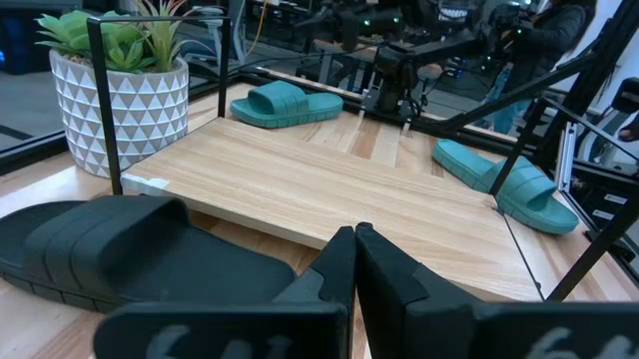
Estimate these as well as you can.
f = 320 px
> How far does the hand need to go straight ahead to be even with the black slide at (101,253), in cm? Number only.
8.4
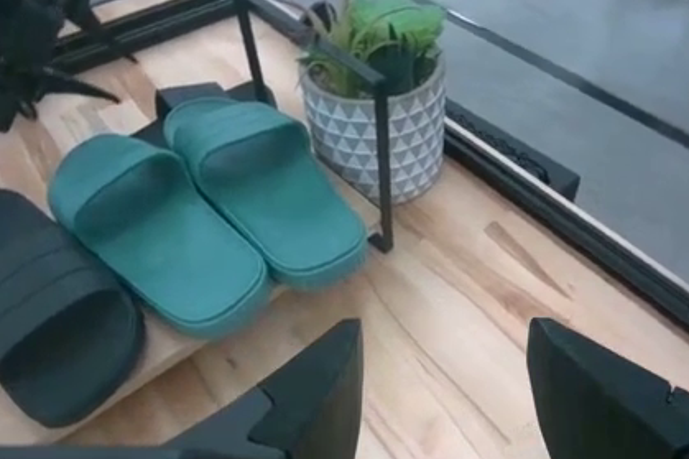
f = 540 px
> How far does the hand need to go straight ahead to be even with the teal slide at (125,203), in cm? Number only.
30.8
